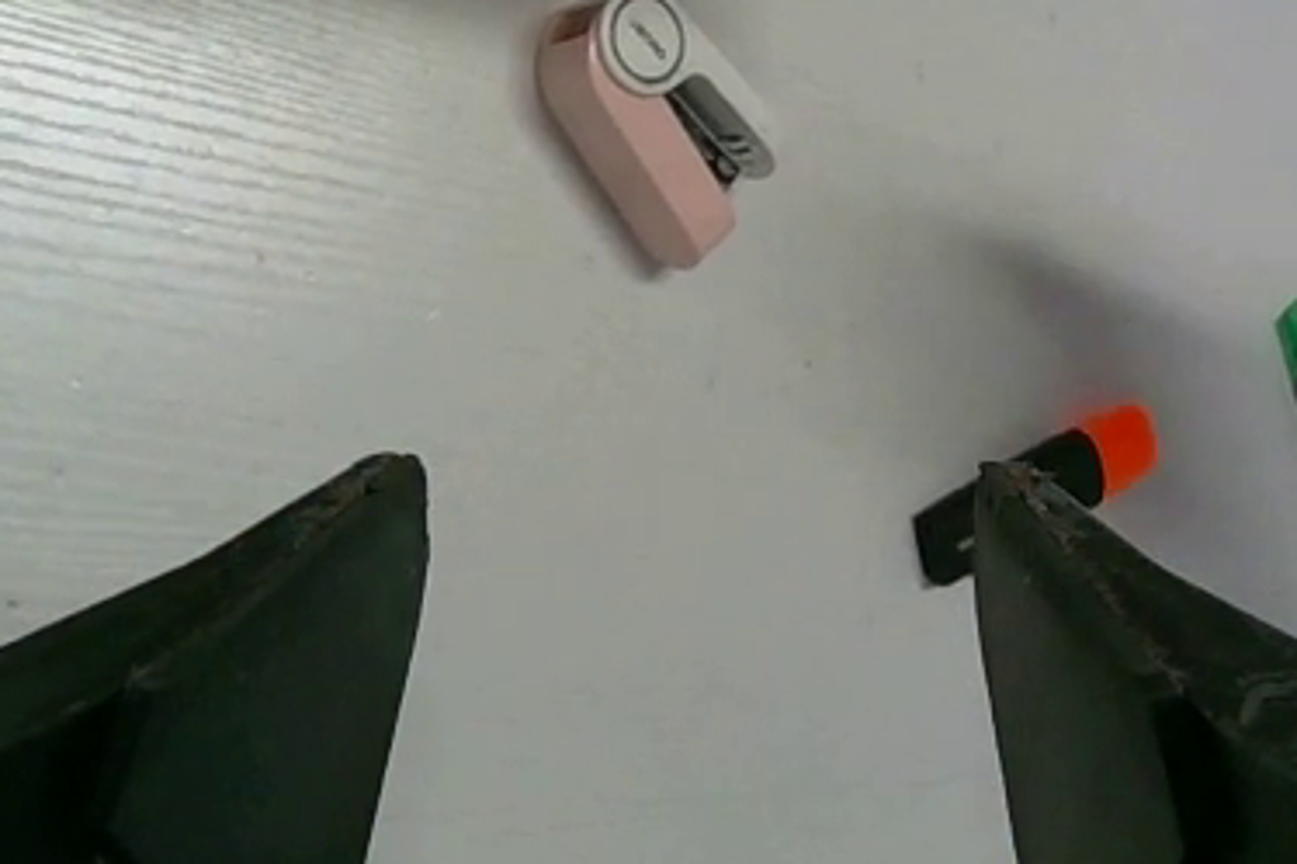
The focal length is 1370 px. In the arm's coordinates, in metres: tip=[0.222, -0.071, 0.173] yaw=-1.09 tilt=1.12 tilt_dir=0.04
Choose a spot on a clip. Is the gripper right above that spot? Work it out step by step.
Clip: pixel (657, 112)
Spot straight below the gripper: (178, 458)
Gap right in the image ≈ 0.098 m
Gap up in the image ≈ 0.081 m
Image right, in the arm's axes = (cos(yaw), sin(yaw)) = (cos(-1.09), sin(-1.09)) = (0.462, -0.887)
Image up, in the arm's axes = (-sin(yaw), cos(yaw)) = (0.887, 0.462)
Move = gap right · image right + gap up · image up = 0.098 · (0.462, -0.887) + 0.081 · (0.887, 0.462) = (0.117, -0.050) m
Target = tip + move = (0.222, -0.071) + (0.117, -0.050) = (0.339, -0.121) m
Length of the move = √(0.117² + (-0.050)²) = 0.127 m
Lined up (within 0.02 m)? 0.127 ≥ 0.02, so no
